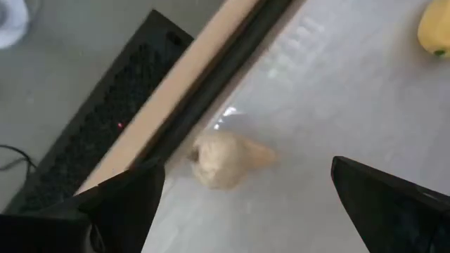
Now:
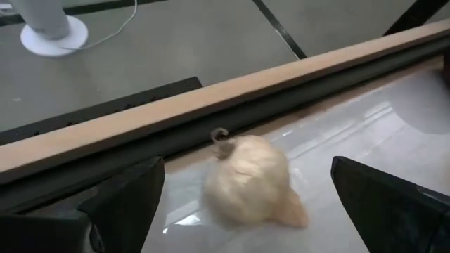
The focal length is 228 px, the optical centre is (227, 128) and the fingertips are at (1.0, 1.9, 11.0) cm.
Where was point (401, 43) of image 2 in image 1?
out of view
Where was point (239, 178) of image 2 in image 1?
[208, 175]
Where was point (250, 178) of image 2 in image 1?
[214, 172]
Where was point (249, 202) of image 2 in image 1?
[222, 182]
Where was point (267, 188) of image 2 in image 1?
[229, 171]
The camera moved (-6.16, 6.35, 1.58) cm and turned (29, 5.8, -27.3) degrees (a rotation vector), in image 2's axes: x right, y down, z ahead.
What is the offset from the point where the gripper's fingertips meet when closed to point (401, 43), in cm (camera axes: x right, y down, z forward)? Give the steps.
Same point in image 1: out of view, so can't triangulate
Depth by eye ≈ 20.6 cm
Right of the camera ≈ 15.9 cm
Down from the camera ≈ -7.8 cm
Offset = (right, down, depth) - fingertips = (15.9, -7.8, 20.6) - (1.0, 1.9, 11.0) = (14.9, -9.7, 9.6) cm
Between the fingers? no
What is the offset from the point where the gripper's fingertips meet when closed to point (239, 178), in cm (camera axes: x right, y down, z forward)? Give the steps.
Same point in image 1: (208, 175)
Lens distortion: small
With the camera's turn undone = (208, 175) rotated by (-29, -5.8, 27.3) degrees = (119, 294)
Parallax in x = 119 - 239 = -120 px
Pixels from centre = 119 - 227 = -108 px
Depth = (focal length × move right - pixels from centre × move ahead) / parallax = (228 × (-6.16) - (-108) × 1.58) / (-120) = (-1404.48 - (-170.64)) / (-120) = -1233.84 / (-120) = 10.3 cm
Right of the camera = (x - centre x) × depth / focal length = (239 - 227) × 10.3 / 228 = 0.5 cm
Down from the camera = (y - centre y) × depth / focal length = (178 - 128) × 10.3 / 228 = 2.3 cm
Offset = (right, down, depth) - fingertips = (0.5, 2.3, 10.3) - (1.0, 1.9, 11.0) = (-0.5, 0.4, -0.7) cm
Between the fingers? yes
